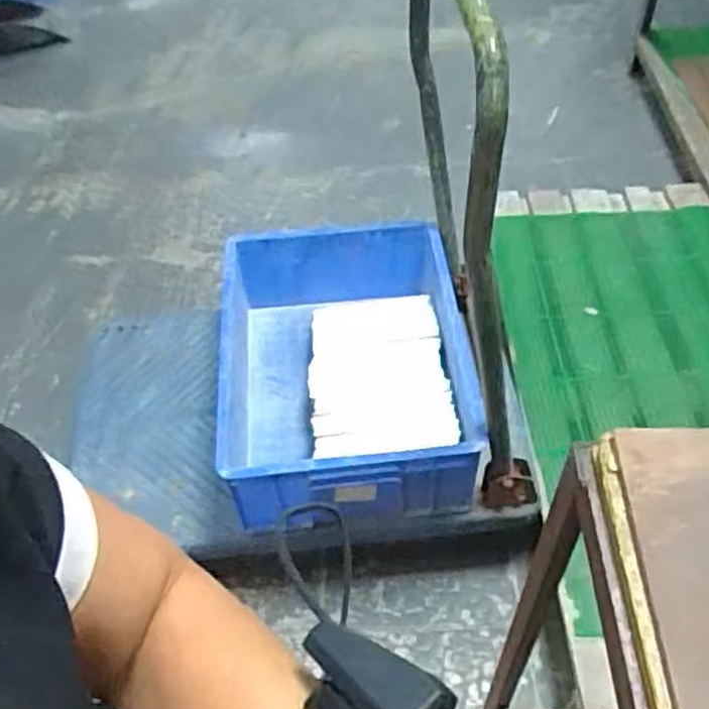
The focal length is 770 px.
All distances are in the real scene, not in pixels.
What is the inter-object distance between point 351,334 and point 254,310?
0.787ft

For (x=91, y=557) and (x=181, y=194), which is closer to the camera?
(x=91, y=557)

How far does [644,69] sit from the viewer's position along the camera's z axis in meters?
2.261

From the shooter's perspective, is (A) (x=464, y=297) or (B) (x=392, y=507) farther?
(A) (x=464, y=297)

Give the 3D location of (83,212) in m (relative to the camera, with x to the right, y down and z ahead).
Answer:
(-0.699, -0.366, 1.992)

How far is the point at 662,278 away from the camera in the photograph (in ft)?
4.762

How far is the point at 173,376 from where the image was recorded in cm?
134.8

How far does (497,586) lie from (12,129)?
6.078ft

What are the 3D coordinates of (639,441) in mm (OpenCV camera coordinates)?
(161, 49, 439)

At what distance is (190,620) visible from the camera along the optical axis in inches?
14.62

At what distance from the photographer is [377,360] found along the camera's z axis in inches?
48.99

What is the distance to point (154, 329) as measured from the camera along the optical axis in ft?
4.611

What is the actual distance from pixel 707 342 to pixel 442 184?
22.47 inches

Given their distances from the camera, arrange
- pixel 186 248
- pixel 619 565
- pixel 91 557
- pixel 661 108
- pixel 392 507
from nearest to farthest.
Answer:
pixel 91 557 → pixel 619 565 → pixel 392 507 → pixel 186 248 → pixel 661 108

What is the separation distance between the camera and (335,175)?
2062mm

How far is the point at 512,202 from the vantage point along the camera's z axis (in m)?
1.744

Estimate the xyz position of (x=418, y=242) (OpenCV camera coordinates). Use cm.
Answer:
(10.8, -19.0, 132.0)

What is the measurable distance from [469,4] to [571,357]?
758 millimetres

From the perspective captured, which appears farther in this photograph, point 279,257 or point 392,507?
point 279,257

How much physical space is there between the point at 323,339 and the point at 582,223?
70.3 centimetres

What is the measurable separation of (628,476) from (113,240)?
1.720m

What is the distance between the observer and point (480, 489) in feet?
3.620

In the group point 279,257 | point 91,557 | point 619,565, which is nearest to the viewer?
point 91,557
